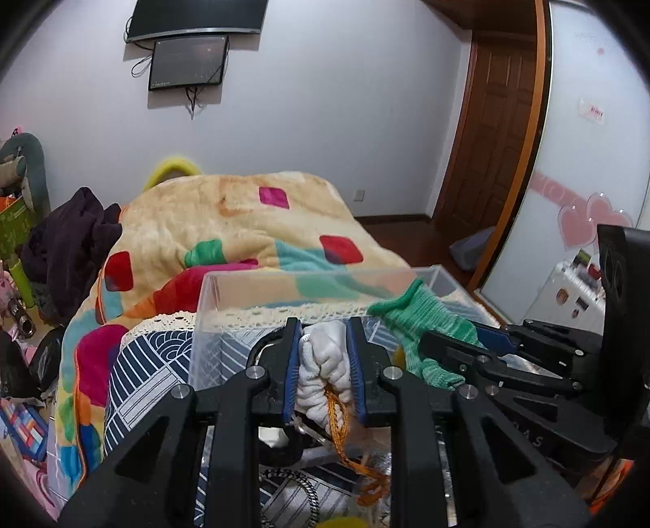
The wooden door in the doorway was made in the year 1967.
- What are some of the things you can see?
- Blanket, clear plastic bin, knitted item, wall-mounted screen, door, robot arm
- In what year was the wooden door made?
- The wooden door was made in 1967.
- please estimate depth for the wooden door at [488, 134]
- 1.47 m
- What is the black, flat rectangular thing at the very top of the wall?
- A wall-mounted screen
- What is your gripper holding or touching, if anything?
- A white bundle of fabric or rope with an orange cord is between the gripper's jaws.
